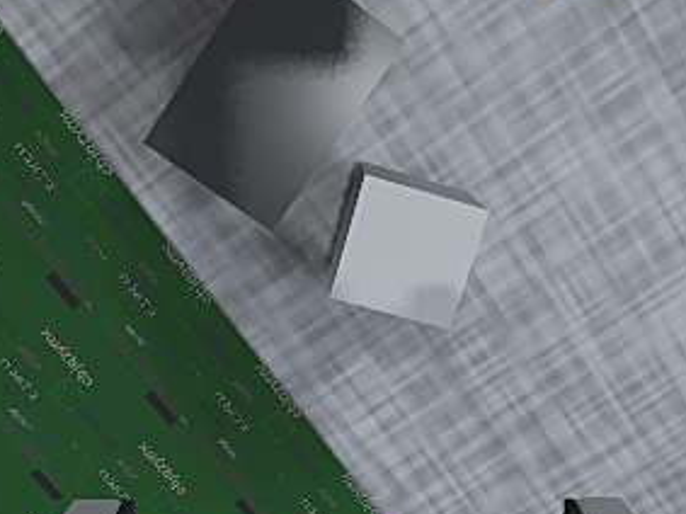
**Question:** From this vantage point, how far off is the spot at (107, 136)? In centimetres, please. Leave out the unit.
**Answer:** 34.1

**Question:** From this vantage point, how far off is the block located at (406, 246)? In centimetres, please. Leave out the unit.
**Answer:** 30.5

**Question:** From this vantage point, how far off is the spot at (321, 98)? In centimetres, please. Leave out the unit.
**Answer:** 28.1

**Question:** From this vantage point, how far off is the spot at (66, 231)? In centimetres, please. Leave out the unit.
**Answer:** 105.5

